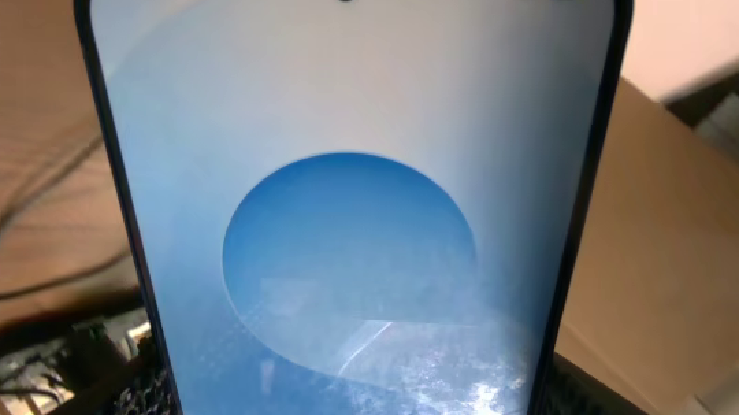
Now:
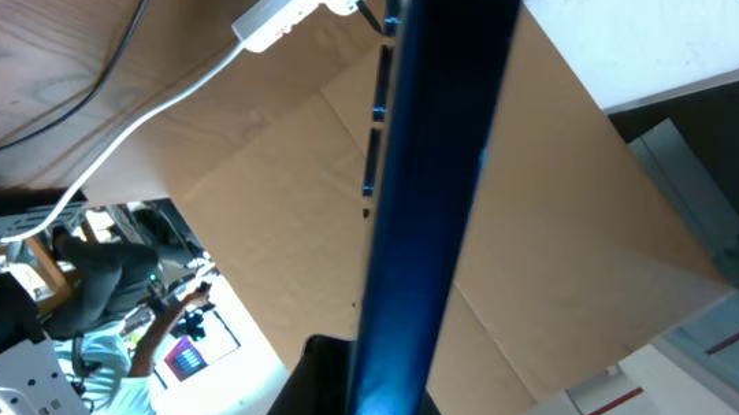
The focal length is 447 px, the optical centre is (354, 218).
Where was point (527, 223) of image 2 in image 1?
[605, 229]
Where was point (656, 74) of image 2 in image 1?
[703, 56]
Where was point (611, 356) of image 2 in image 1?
[736, 354]
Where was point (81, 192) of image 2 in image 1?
hidden
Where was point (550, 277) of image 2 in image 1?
[644, 279]
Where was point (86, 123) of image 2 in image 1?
hidden
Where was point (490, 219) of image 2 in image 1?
hidden
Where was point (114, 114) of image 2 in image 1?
hidden
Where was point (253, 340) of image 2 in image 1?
hidden
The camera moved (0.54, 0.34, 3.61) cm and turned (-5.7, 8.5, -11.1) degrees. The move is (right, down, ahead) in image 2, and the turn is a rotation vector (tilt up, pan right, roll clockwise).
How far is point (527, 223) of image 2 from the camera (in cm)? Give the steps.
Match in image 1: (605, 229)
Lens distortion: small
Corrected for the turn = (605, 229) rotated by (5.7, -8.5, 11.1) degrees = (522, 224)
Disparity in x = 522 - 527 = -5 px, too small to triangulate
Depth by eye: about 86.7 cm
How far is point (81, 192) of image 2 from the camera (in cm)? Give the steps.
Match in image 1: hidden, so can't triangulate
Depth by eye: about 63.7 cm
